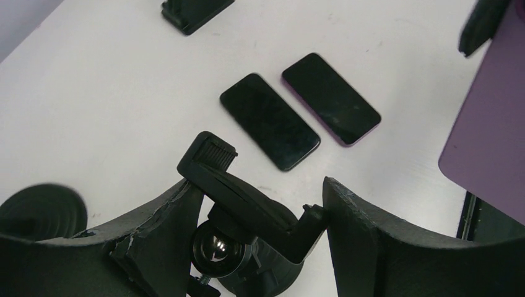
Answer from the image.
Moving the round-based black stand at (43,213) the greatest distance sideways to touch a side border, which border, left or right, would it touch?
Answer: Right
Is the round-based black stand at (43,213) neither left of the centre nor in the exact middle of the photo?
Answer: No
